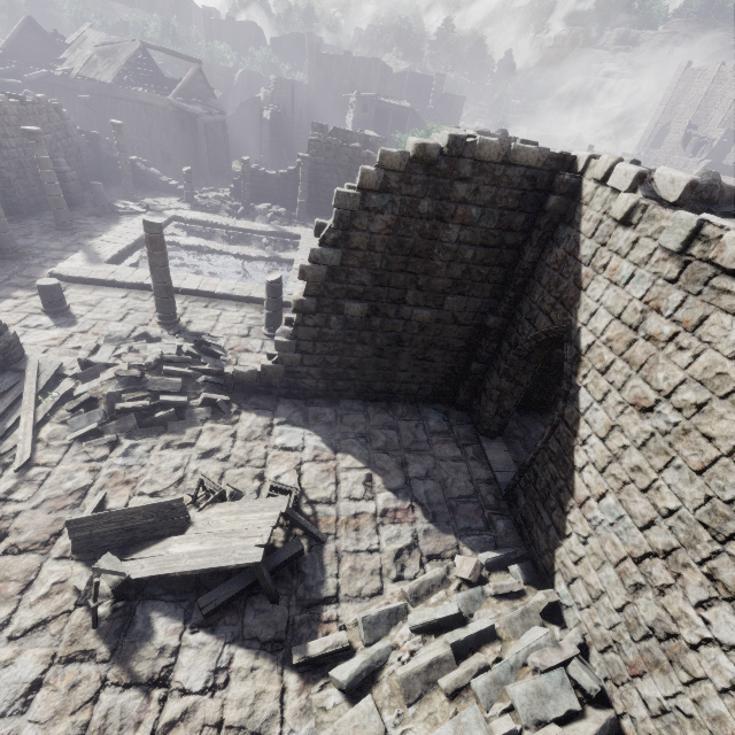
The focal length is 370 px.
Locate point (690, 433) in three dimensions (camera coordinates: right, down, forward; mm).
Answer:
(4086, 835, 4645)

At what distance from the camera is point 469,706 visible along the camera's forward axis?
16.0 feet

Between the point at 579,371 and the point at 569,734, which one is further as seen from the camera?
the point at 579,371

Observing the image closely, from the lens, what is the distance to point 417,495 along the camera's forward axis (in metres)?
8.55

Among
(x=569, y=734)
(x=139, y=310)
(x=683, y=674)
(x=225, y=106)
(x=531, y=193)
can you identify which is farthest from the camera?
(x=225, y=106)

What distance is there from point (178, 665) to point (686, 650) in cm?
685

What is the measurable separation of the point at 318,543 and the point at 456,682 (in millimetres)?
3221

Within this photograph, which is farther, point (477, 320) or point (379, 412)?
point (379, 412)

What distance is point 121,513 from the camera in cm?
654

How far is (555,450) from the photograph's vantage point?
23.8 feet

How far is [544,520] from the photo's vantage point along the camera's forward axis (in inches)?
289

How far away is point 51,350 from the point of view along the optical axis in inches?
405

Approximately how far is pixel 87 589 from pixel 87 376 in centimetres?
569

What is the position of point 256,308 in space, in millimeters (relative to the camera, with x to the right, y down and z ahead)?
(-4300, -2295, 14258)

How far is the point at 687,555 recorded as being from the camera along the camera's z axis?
459 centimetres

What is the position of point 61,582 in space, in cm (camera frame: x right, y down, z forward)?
(-501, 352, 601)

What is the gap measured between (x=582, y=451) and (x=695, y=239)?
3616mm

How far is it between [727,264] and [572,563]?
5.21 m

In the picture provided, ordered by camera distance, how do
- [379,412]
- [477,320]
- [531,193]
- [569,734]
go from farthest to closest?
[379,412], [477,320], [531,193], [569,734]

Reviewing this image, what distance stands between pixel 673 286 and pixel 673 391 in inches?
57.7

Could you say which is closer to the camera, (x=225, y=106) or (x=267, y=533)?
(x=267, y=533)

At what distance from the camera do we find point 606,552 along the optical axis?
19.0 feet

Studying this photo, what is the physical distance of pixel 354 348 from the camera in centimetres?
983
